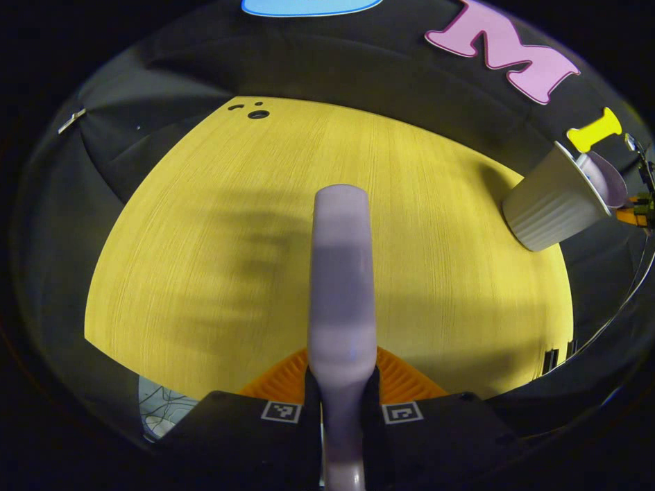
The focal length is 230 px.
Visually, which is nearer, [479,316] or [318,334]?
[318,334]

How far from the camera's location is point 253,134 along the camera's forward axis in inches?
15.53

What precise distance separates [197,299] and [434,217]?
0.393 m

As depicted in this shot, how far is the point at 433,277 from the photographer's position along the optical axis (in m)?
0.298

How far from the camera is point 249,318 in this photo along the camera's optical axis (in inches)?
9.38

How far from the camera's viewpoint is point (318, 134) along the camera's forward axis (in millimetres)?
419

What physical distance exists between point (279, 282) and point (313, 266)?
0.503 ft

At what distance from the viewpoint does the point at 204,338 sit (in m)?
0.216

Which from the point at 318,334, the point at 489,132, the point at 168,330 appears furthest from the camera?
the point at 489,132

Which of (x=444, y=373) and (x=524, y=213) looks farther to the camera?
(x=524, y=213)

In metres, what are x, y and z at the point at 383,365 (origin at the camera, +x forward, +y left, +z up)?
(0.109, -0.031, -0.079)

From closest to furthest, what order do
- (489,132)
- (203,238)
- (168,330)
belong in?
(168,330)
(203,238)
(489,132)

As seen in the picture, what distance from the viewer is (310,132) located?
0.419 m

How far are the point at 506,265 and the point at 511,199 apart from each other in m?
0.183

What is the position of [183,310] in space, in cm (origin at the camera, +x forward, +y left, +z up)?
(22.6, 18.3, -9.1)

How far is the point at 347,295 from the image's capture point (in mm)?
114

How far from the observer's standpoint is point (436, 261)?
312 millimetres

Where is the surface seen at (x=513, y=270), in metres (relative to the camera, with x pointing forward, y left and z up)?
(0.330, -0.375, -0.057)

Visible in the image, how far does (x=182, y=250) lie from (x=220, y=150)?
0.236 m

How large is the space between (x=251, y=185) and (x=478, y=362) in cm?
48.0

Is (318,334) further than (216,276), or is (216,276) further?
(216,276)

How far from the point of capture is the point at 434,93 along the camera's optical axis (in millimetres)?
369

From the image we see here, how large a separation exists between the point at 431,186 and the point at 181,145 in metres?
0.538
